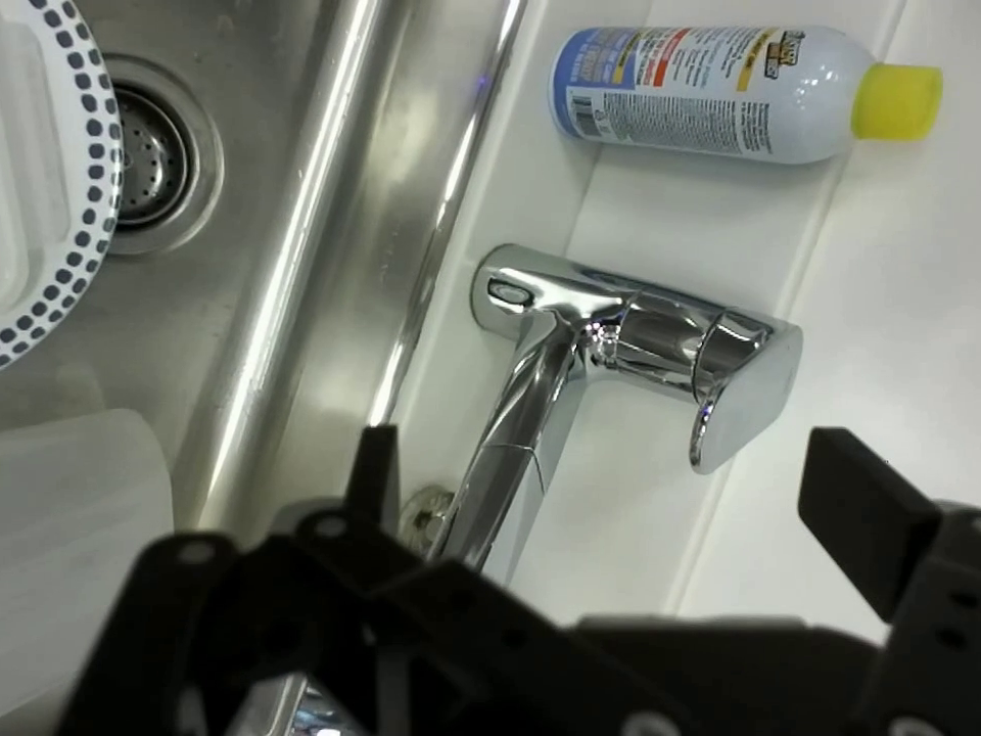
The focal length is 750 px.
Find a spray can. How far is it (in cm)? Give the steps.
Location: (719, 92)
Opposite edges: (550, 91), (940, 97)
Span in pixels = √((940 - 550)² + (97 - 91)²) = 390 px
Physical span ≈ 20.4 cm
Distance from the camera = focal length · physical span / span in pixels = 750 · 20.4 / 390 = 39.2 cm
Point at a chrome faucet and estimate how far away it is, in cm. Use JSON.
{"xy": [657, 333], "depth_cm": 38.3}
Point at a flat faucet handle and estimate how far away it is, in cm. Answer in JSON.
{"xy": [748, 400], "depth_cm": 32.7}
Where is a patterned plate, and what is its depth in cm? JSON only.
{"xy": [75, 257], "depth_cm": 42.0}
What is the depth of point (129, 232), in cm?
45.0
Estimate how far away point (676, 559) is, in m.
0.438
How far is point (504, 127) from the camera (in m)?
0.443
